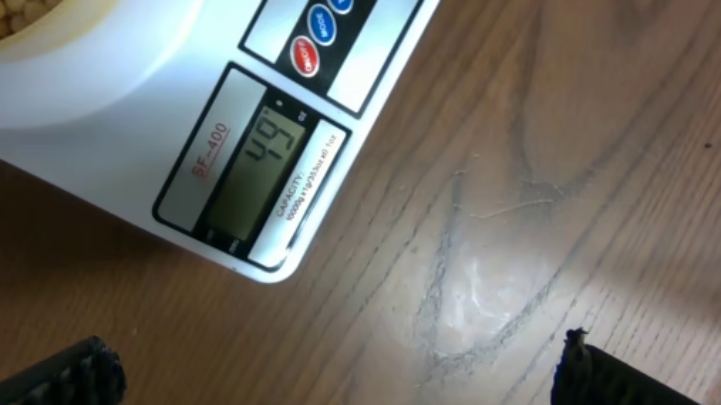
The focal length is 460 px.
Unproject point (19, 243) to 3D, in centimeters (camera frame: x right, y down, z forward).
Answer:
(-14.5, 1.7, 18.8)

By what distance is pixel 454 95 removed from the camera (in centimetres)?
21.6

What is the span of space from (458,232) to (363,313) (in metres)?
0.06

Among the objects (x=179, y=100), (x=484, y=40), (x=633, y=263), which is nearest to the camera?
(x=179, y=100)

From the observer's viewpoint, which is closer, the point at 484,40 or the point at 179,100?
the point at 179,100

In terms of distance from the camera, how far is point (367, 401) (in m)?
0.22

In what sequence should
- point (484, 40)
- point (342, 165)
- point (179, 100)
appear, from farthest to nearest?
point (484, 40)
point (342, 165)
point (179, 100)

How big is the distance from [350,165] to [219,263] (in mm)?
72

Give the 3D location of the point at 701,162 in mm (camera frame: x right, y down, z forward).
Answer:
(173, -20, 239)

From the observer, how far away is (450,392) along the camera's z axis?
0.739 ft

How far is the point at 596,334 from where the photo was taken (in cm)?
23.6

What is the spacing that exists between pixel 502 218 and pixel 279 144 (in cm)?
11.2

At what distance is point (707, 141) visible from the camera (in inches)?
9.42

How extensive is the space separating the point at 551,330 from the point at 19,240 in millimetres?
248

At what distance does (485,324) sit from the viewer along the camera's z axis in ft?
0.74

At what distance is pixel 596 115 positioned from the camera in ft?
0.75

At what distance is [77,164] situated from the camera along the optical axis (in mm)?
166

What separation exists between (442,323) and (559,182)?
0.290 feet

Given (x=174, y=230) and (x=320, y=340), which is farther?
(x=320, y=340)

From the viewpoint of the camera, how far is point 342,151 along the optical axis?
19.3 cm

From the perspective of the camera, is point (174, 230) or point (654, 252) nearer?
point (174, 230)

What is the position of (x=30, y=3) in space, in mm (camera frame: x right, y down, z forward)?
(-101, -61, 136)

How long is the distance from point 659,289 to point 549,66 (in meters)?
0.13
